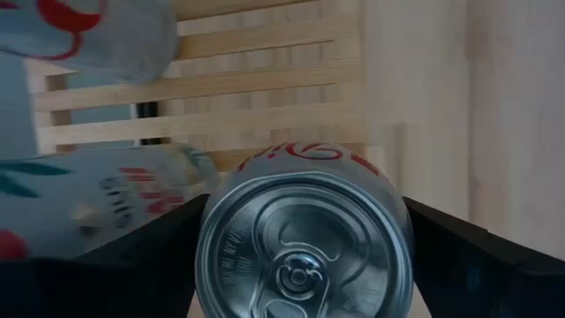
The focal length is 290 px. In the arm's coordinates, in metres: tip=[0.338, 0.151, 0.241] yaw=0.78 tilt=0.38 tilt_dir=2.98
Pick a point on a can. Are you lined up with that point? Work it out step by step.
Can: pixel (109, 38)
Going straight down, the gripper lands at: (310, 211)
Gap right in the image ≈ -0.100 m
Gap up in the image ≈ 0.079 m
Image right, in the arm's axes = (cos(yaw), sin(yaw)) = (cos(0.78), sin(0.78)) = (0.711, 0.703)
Image up, in the arm's axes = (-sin(yaw), cos(yaw)) = (-0.703, 0.711)
Move = gap right × image right + gap up × image up = -0.100 × (0.711, 0.703) + 0.079 × (-0.703, 0.711) = (-0.127, -0.014) m
Goal = tip + move = (0.338, 0.151) + (-0.127, -0.014) = (0.211, 0.137) m
Length of the move = √((-0.127)² + (-0.014)²) = 0.128 m
Lined up (within 0.02 m)? 0.128 ≥ 0.02, so no
